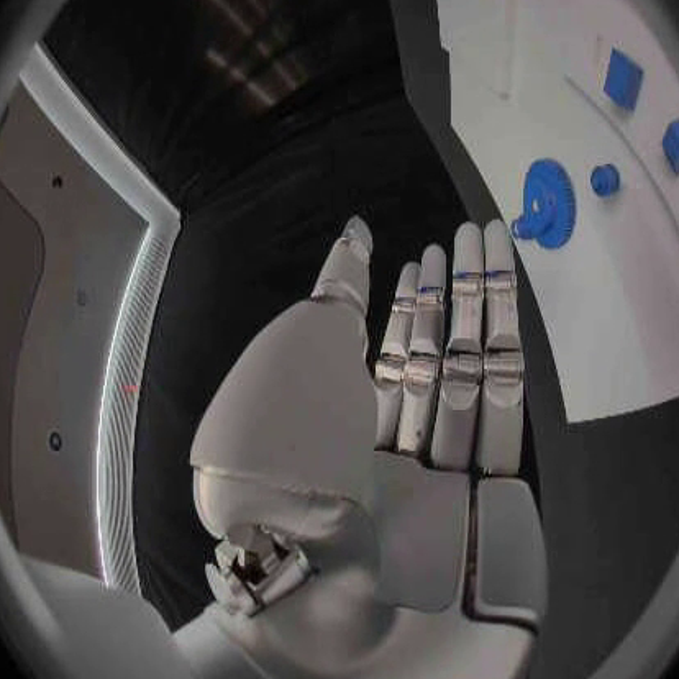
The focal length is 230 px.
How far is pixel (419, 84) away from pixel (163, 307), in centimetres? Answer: Approximately 164.9 cm.
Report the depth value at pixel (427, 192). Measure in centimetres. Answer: Looks like 69.3 cm.
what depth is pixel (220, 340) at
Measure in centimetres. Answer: Its depth is about 91.2 cm.
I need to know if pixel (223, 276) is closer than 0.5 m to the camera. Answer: No.
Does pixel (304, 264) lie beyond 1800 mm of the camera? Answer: No.
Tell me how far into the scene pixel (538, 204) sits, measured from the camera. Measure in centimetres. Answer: It's roughly 11.9 cm from the lens.
